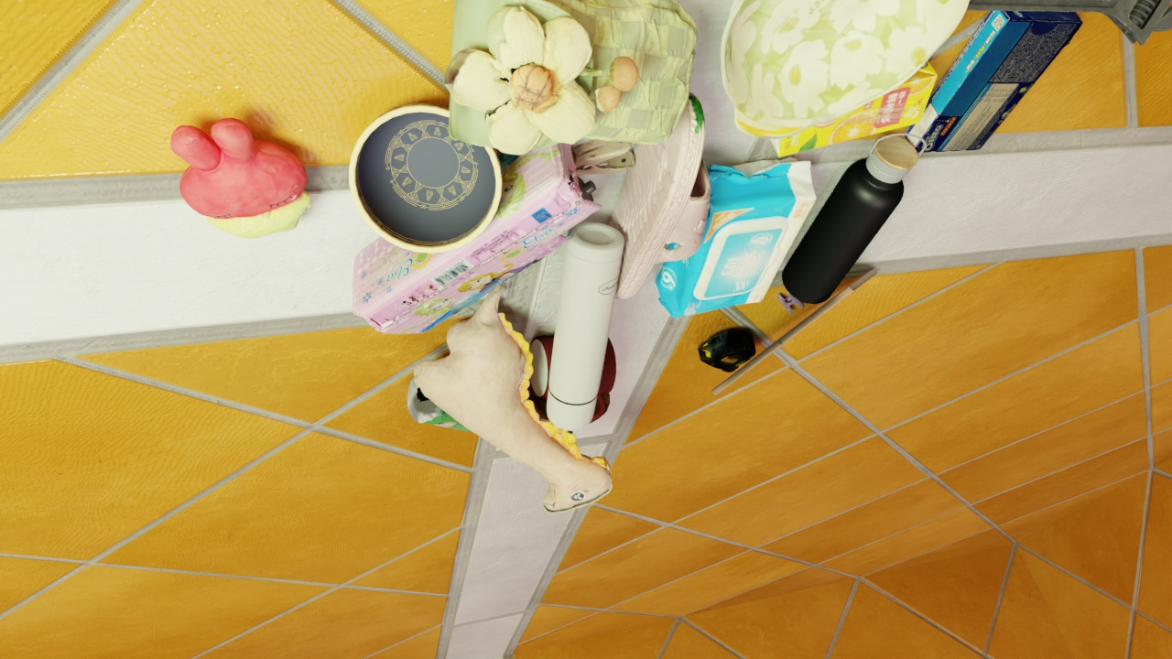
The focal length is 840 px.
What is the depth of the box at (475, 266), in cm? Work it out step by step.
Edges: (354, 312), (579, 182)
Actual size parallel to the image plane ≈ 22.6 cm
Size in pixels = √((579 − 354)² + (312 − 182)²) = 260 px
Distance = focal length × actual size ÷ size in pixels = 840 × 22.6 ÷ 260 = 73.0 cm
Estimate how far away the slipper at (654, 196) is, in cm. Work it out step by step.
Edges: (693, 95), (619, 298)
Actual size parallel to the image plane ≈ 19.3 cm
Size in pixels = √((693 − 619)² + (298 − 95)²) = 216 px
Distance = focal length × actual size ÷ size in pixels = 840 × 19.3 ÷ 216 = 75.1 cm
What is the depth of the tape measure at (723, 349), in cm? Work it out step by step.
Edges: (697, 349), (756, 349)
Actual size parallel to the image plane ≈ 7.6 cm
Size in pixels = 756 − 697 = 59 px
Distance = focal length × actual size ÷ size in pixels = 840 × 7.6 ÷ 59 = 108.2 cm
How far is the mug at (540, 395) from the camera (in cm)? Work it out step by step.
Edges: (542, 334), (542, 411)
Actual size parallel to the image plane ≈ 8.9 cm
Size in pixels = 411 − 334 = 77 px
Distance = focal length × actual size ÷ size in pixels = 840 × 8.9 ÷ 77 = 97.1 cm
